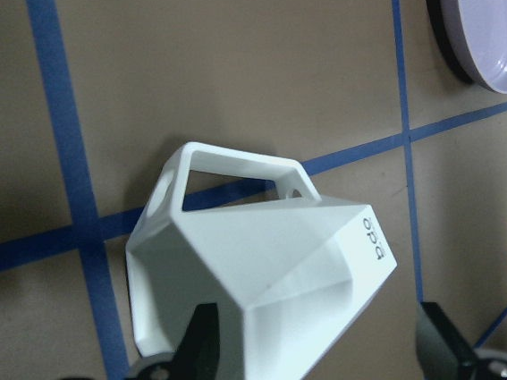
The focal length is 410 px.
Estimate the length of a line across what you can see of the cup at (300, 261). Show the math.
Actual size: about 12.4 cm
Opposite edges: (126, 261), (395, 261)
Size in the image = 395 - 126 = 269 px
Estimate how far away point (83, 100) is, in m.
0.163
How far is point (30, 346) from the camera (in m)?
0.153
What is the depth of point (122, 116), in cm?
17.3
